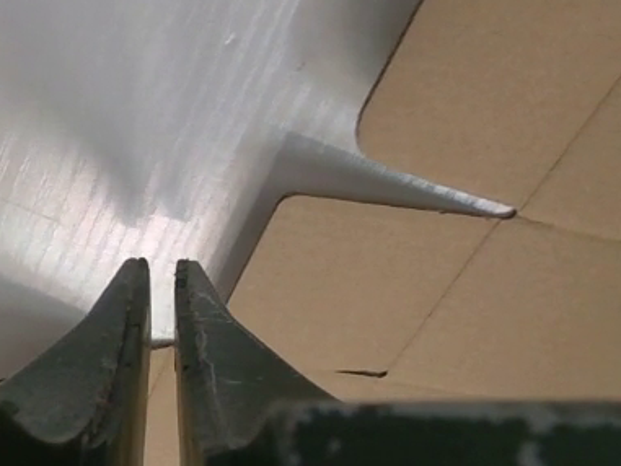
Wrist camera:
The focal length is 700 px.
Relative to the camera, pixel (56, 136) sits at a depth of 13.2 centimetres.
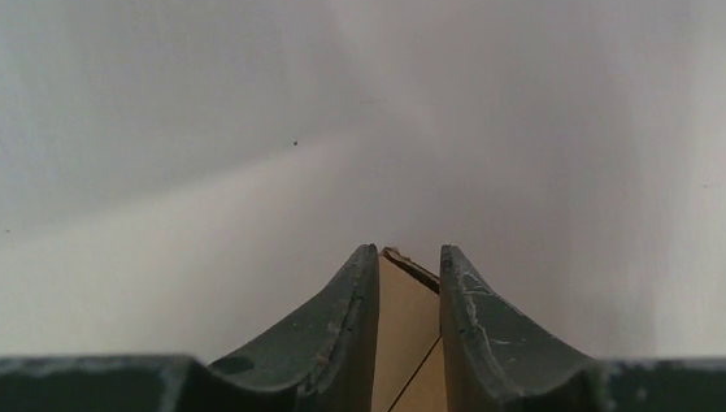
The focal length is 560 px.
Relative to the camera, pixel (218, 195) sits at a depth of 18.1 centimetres.
